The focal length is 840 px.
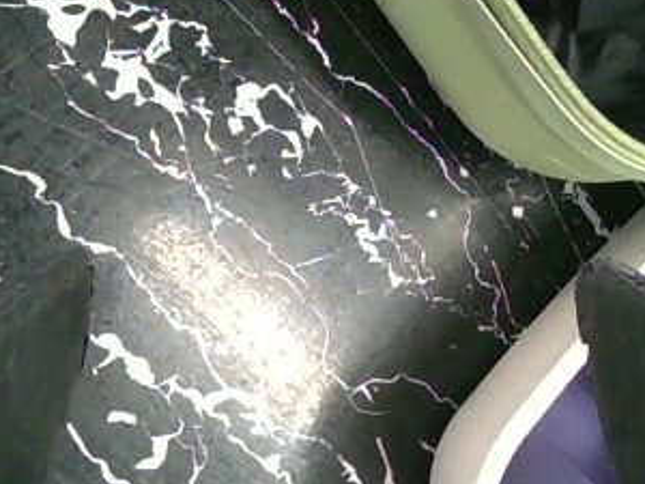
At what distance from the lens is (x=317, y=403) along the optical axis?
0.377 meters

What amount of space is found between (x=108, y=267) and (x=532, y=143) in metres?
0.178

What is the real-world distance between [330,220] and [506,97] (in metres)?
0.104

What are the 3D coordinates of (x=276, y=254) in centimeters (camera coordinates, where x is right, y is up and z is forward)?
(-2.0, -0.5, 37.1)

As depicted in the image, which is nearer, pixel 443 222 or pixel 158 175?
pixel 158 175

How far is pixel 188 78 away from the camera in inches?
14.06

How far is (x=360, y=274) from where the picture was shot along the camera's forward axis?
0.386m

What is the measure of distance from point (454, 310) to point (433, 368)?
2.9cm

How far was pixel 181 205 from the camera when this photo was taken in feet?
1.166

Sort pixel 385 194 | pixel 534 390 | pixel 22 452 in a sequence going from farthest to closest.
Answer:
1. pixel 385 194
2. pixel 534 390
3. pixel 22 452

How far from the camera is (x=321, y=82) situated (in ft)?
1.247

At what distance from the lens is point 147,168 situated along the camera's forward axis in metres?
0.350

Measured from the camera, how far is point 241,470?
1.193 ft

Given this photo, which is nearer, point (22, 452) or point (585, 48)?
point (22, 452)

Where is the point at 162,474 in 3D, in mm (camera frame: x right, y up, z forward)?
(-65, -94, 351)

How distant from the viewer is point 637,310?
0.397 ft

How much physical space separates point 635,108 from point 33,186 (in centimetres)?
27.0

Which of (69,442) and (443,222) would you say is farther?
(443,222)

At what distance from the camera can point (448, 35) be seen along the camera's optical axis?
316mm

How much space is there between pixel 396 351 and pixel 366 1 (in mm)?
165

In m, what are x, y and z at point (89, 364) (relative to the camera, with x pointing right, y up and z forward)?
(-0.093, -0.048, 0.341)

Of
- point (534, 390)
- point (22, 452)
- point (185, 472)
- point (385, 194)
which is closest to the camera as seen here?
point (22, 452)

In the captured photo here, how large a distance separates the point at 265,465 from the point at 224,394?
1.41 inches
